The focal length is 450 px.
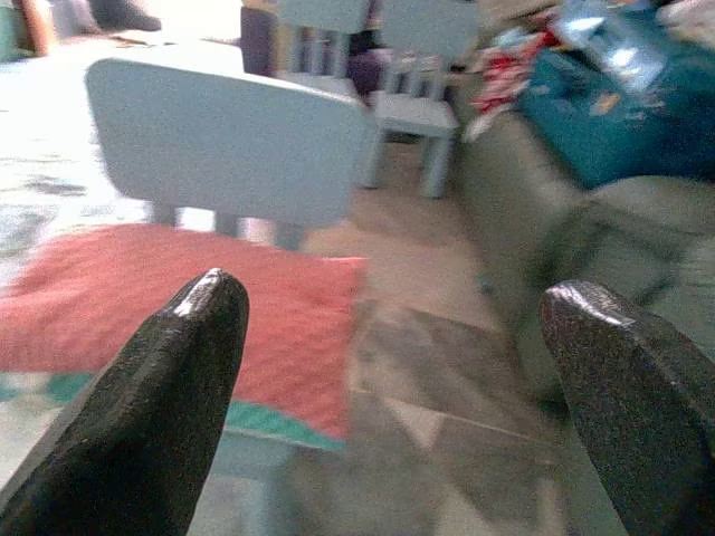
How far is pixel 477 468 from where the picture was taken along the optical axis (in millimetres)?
904

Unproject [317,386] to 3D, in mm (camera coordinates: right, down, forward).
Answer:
(-45, 142, 507)

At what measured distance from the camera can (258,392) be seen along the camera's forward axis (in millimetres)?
493

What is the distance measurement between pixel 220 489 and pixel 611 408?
869 millimetres

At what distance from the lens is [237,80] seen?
0.565 meters

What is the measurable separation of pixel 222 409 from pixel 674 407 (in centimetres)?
7.5

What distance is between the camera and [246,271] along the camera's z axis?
56.7cm

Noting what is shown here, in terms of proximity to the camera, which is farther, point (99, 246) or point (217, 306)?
point (99, 246)

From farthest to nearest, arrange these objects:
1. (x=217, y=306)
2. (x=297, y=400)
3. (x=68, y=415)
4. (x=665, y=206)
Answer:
(x=665, y=206), (x=297, y=400), (x=217, y=306), (x=68, y=415)

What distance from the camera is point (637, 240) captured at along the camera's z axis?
0.769 metres

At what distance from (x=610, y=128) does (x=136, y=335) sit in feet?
3.293

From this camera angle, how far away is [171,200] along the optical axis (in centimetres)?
64.7

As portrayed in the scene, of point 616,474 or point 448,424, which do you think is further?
point 448,424

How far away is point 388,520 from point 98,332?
0.607m

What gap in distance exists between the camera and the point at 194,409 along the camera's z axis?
0.239 ft

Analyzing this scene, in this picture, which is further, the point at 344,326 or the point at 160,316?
the point at 344,326

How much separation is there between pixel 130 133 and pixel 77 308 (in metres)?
0.241

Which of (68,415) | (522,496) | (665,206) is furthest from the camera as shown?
(522,496)

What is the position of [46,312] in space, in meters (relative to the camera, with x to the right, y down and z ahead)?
(-0.345, 0.059, 0.501)

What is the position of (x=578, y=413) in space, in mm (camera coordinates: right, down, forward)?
(44, 31, 90)

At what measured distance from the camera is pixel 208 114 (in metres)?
0.584

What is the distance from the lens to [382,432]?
3.063 ft

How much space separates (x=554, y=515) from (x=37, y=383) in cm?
87.8
